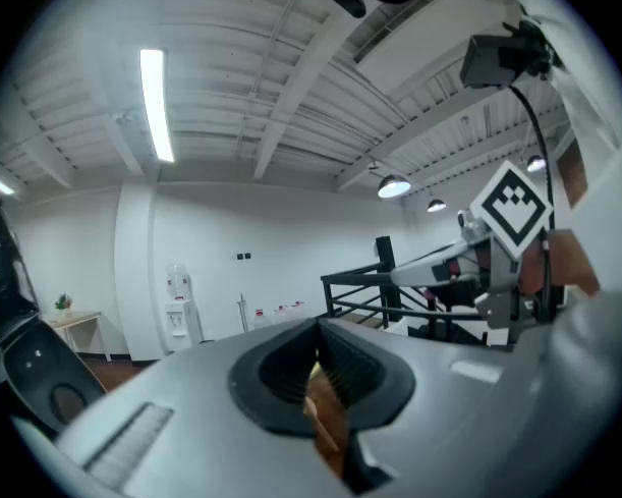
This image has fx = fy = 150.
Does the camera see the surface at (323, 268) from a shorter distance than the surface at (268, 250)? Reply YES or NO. NO
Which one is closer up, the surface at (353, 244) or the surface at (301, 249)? the surface at (301, 249)
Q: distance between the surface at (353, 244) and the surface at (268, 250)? 1.84 m
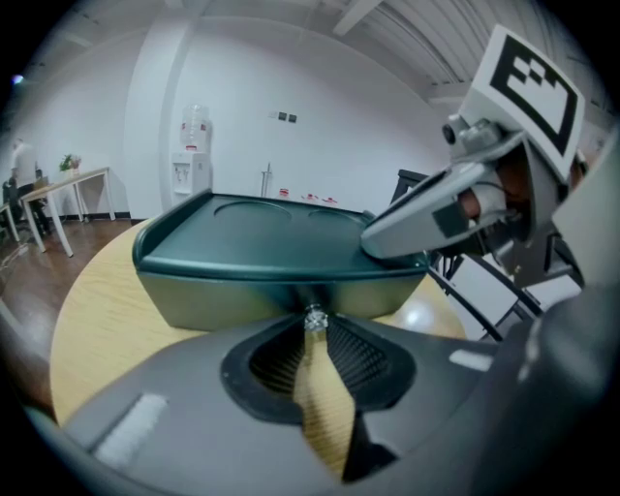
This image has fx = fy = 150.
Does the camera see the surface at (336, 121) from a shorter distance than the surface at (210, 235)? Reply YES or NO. NO
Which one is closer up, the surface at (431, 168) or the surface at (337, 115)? the surface at (337, 115)
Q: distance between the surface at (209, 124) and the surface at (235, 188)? 0.73 m
